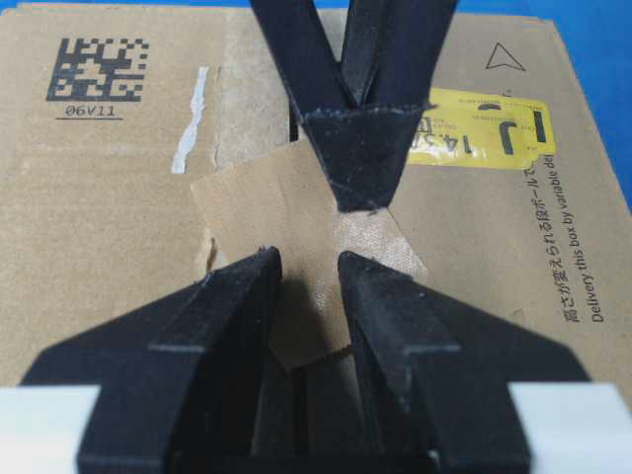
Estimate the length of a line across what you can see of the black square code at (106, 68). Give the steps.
Actual size ≈ 3.0 cm
Opposite edges: (54, 68), (145, 69)
Size in pixels = √((145 − 54)² + (69 − 68)²) = 91 px
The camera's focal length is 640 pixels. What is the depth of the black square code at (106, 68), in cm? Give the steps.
Depth = focal length × actual size ÷ size in pixels = 640 × 3.0 ÷ 91 = 21.1 cm
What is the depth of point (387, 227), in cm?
18.0
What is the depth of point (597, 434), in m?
0.07
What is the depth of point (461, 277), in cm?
17.6
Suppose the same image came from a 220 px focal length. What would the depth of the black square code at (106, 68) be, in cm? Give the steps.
Depth = focal length × actual size ÷ size in pixels = 220 × 3.0 ÷ 91 = 7.3 cm
